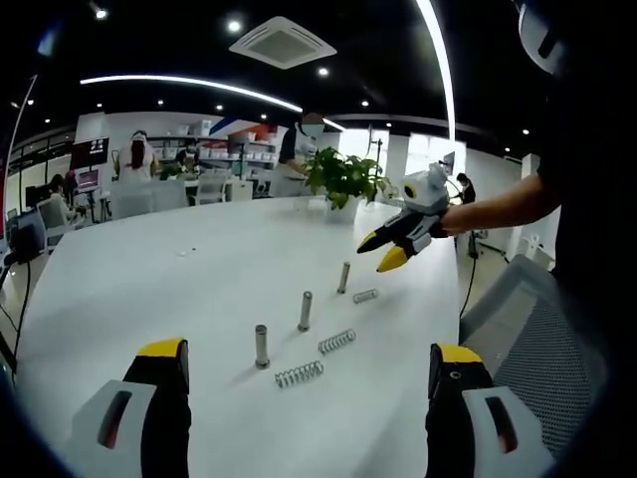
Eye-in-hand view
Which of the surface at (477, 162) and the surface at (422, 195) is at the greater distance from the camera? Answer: the surface at (477, 162)
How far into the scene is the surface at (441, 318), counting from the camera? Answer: 31.0 cm
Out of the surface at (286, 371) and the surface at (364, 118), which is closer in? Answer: the surface at (286, 371)
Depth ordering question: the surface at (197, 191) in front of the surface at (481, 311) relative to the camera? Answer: no
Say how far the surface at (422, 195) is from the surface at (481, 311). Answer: 23.5 cm
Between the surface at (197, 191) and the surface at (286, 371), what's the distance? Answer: 301.3 cm
